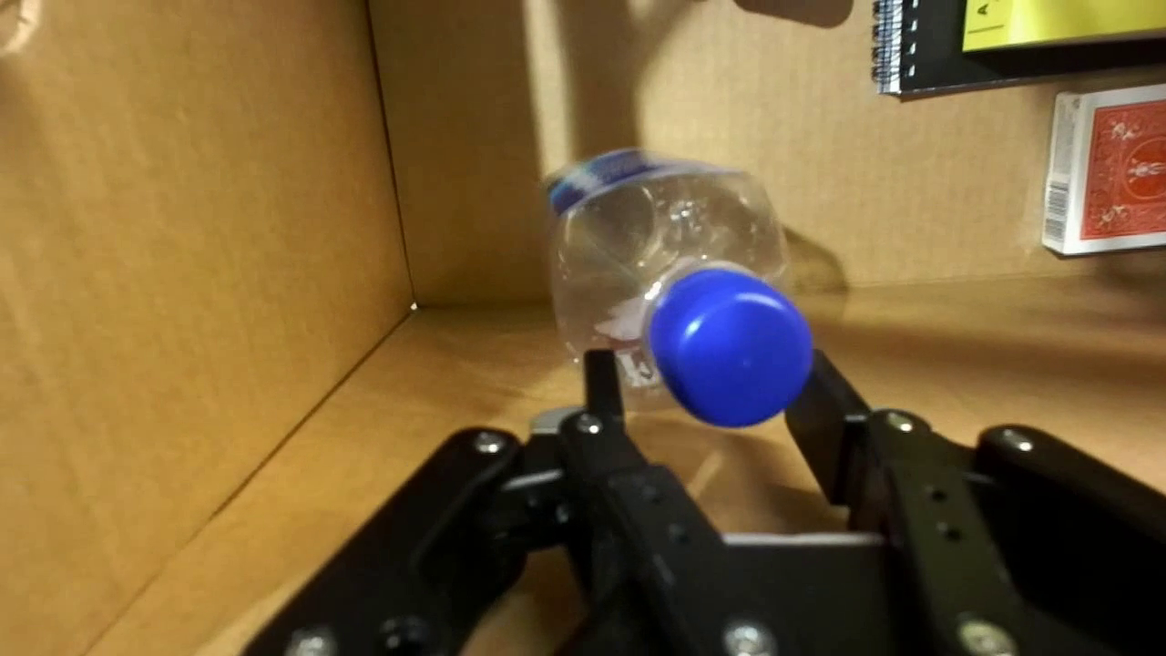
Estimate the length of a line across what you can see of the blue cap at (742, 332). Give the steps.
Real size ≈ 3.1 cm
Opposite edges: (675, 399), (782, 293)
Size in the image = sqrt((782 - 675)^2 + (399 - 293)^2) = 151 px
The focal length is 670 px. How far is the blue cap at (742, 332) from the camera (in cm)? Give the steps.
Depth = focal length * real size / size in the image = 670 * 3.1 / 151 = 13.8 cm
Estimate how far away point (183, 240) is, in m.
0.15
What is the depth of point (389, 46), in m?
0.28
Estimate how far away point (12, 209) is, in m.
0.11
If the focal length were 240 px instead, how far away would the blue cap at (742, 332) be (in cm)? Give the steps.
Depth = focal length * real size / size in the image = 240 * 3.1 / 151 = 4.9 cm
